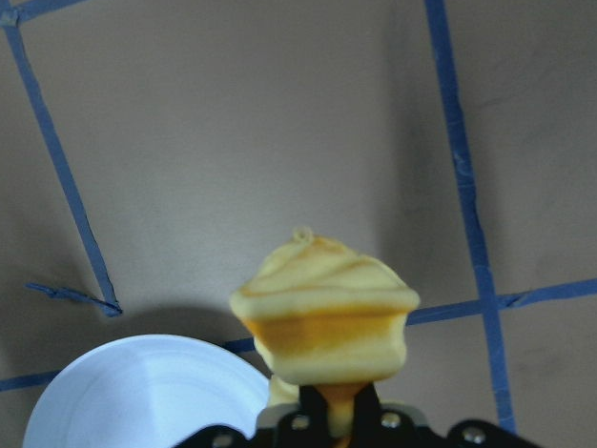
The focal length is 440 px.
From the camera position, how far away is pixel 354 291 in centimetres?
13.0

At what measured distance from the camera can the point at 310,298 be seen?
128 mm

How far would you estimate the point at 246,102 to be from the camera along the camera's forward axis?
0.26 m

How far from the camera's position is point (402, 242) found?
0.886ft

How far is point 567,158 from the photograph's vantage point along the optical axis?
0.24 meters

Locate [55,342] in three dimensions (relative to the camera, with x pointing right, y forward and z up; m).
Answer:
(-0.179, 0.326, -0.087)

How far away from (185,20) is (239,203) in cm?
11.0

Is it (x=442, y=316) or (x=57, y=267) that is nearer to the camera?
(x=442, y=316)

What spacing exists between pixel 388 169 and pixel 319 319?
0.15 metres

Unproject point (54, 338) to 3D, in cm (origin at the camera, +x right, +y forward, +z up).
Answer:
(-17.9, 32.4, -8.4)

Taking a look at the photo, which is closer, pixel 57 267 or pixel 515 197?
pixel 515 197

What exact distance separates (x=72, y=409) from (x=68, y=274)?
97mm

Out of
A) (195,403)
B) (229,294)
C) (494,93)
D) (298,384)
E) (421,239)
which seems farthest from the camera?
(195,403)

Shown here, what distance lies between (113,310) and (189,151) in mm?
127

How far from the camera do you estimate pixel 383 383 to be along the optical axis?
296mm

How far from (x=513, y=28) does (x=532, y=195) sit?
0.09 meters

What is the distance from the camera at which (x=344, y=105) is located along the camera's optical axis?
254 mm

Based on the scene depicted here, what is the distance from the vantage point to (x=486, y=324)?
276mm

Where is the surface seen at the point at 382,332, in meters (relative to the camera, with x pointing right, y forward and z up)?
(0.025, 0.130, -0.032)

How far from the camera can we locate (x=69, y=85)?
273 mm

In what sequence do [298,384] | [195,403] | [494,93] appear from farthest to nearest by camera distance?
[195,403]
[494,93]
[298,384]

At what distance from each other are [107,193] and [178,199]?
0.159 feet
